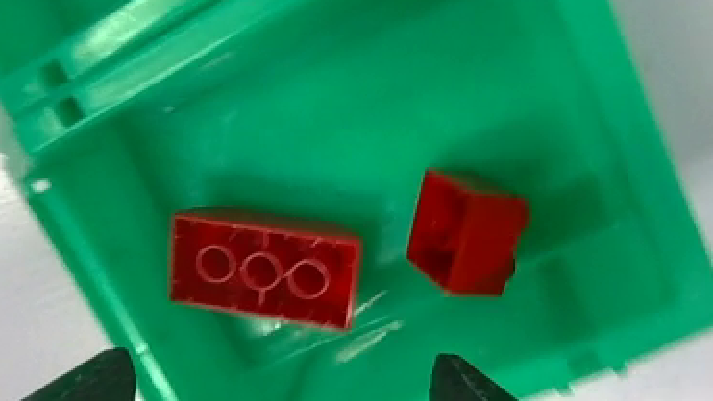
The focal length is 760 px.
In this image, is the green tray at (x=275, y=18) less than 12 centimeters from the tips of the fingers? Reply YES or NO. YES
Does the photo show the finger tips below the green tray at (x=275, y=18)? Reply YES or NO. YES
